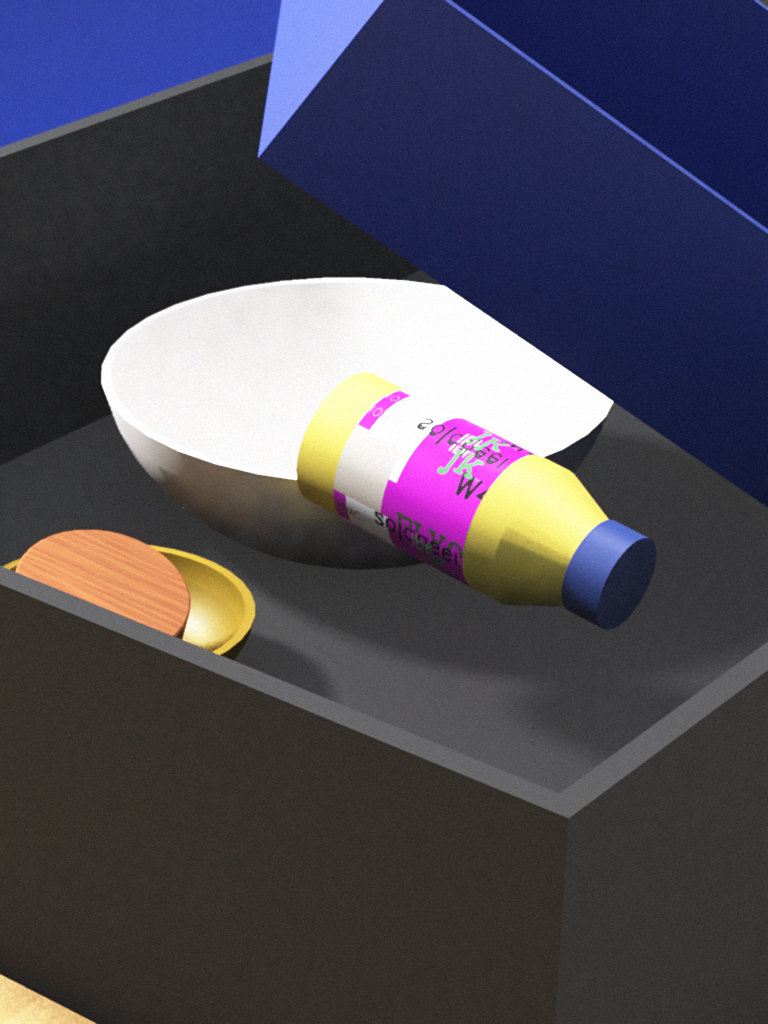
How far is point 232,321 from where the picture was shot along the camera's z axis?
1.057 meters

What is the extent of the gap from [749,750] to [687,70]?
1.314 feet

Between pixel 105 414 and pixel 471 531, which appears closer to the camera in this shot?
pixel 471 531

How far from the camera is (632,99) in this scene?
3.393 feet

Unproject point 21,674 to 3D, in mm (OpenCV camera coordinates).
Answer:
(-91, 41, 721)

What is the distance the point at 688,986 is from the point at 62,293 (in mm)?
441

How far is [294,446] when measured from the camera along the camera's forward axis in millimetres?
1053

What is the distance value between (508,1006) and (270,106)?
12.12 inches

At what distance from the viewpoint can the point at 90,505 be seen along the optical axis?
1.020 m

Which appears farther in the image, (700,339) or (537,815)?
(700,339)

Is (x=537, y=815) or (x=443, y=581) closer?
(x=537, y=815)

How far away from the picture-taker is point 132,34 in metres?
4.155

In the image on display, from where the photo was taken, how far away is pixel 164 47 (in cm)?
410.2

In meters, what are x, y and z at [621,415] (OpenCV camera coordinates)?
(0.091, -0.037, 1.104)

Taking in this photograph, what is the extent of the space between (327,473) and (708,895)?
227 millimetres

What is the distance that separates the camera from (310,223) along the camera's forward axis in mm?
1160

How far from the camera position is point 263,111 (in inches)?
43.84
